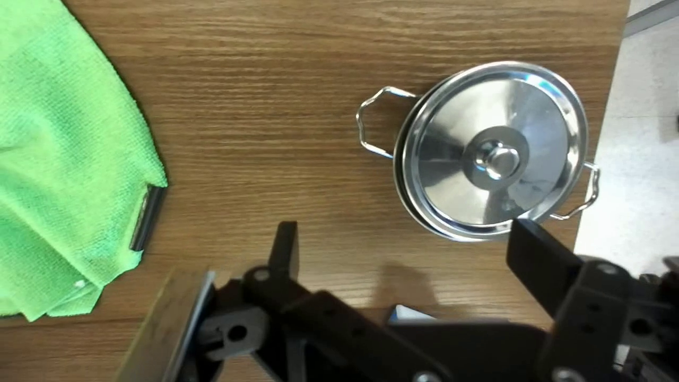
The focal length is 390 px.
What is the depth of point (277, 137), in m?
0.241
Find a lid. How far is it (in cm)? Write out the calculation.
Pixel: (450, 124)
Edges: (403, 187), (583, 111)
Span in the image = √((583 − 403)² + (187 − 111)²) = 195 px
Real span ≈ 10.8 cm
Distance = focal length × real span / span in the image = 390 × 10.8 / 195 = 21.6 cm
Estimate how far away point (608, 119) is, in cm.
93.3
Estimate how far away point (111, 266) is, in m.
0.266
